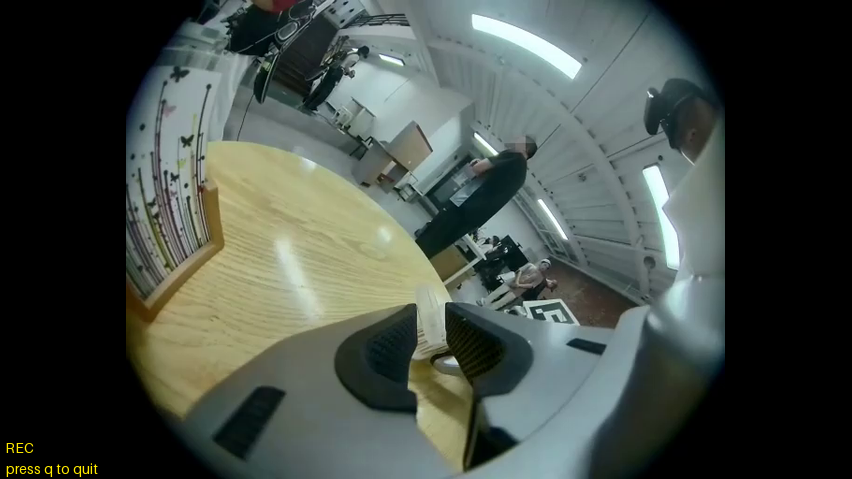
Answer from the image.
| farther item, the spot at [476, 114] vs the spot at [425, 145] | the spot at [476, 114] |
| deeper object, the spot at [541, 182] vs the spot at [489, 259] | the spot at [541, 182] |
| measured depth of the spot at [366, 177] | 2.18 m |
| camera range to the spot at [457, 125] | 2.96 m |
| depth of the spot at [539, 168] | 2.52 m |
